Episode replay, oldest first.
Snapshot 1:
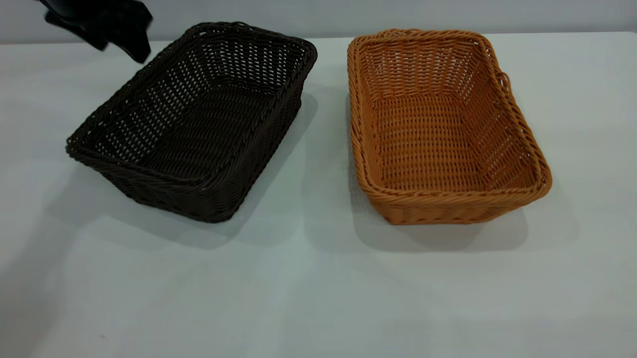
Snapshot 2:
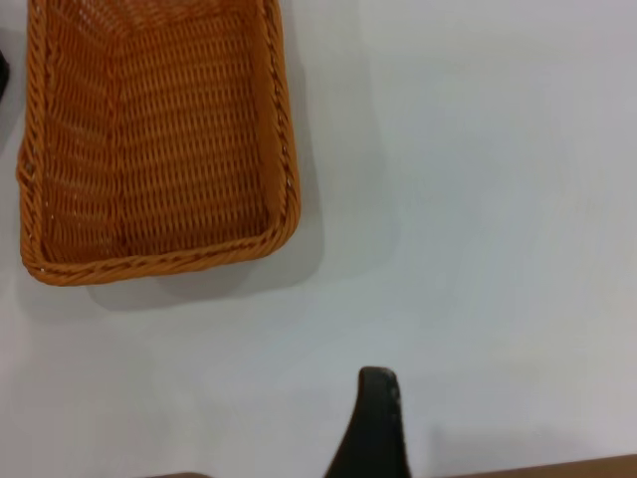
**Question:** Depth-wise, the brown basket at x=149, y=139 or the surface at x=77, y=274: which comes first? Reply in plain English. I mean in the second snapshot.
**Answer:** The closer one is the surface at x=77, y=274.

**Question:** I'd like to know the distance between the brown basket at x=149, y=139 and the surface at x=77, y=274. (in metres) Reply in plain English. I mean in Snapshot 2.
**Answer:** 0.168 m or so.

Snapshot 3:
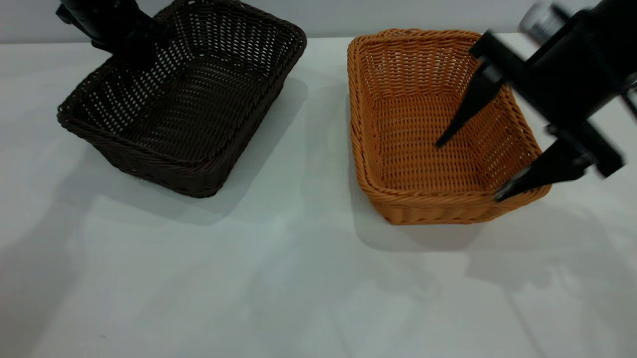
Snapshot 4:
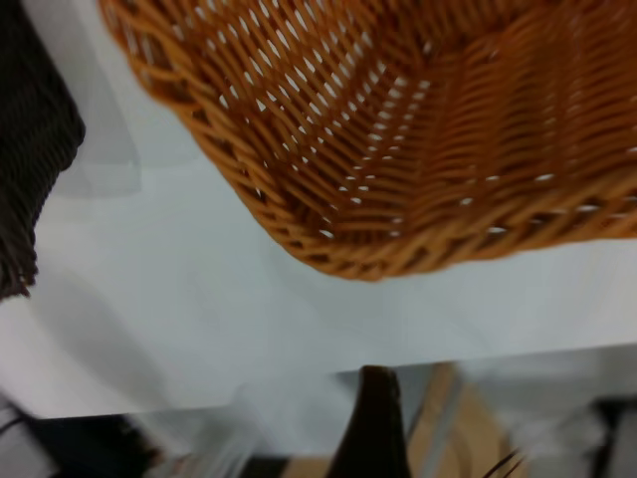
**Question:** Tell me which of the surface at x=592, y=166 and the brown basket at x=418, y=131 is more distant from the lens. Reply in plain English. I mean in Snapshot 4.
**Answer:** The brown basket at x=418, y=131, I'd say.

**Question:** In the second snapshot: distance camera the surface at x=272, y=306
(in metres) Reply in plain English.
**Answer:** Estimated at 0.472 m.

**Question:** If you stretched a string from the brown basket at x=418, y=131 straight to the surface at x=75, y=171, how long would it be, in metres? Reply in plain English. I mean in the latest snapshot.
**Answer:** The distance is about 0.254 m.

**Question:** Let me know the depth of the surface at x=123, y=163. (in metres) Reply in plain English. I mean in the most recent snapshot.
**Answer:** Roughly 0.365 m from the viewpoint.

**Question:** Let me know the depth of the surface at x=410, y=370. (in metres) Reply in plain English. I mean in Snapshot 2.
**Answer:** About 0.444 m.

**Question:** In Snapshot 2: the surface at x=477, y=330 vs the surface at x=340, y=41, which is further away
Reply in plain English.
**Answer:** That's the surface at x=340, y=41.

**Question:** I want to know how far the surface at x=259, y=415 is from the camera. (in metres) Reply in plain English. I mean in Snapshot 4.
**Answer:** It's about 0.497 m away.

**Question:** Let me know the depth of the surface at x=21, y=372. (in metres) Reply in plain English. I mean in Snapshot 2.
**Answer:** Roughly 0.484 m.

